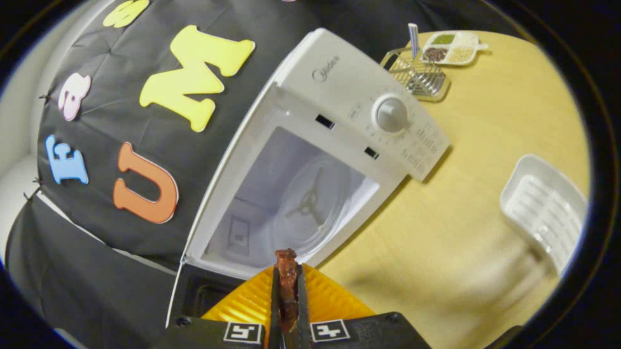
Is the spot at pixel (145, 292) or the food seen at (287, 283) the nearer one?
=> The food seen at (287, 283)
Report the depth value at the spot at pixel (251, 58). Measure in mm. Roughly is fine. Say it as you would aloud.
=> Four hundred eighty-six millimetres
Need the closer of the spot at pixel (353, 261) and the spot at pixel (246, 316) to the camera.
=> The spot at pixel (246, 316)
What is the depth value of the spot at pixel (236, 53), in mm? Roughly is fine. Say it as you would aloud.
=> Four hundred seventy millimetres
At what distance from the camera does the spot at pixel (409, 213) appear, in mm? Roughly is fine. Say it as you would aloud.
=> Two hundred eighty-one millimetres
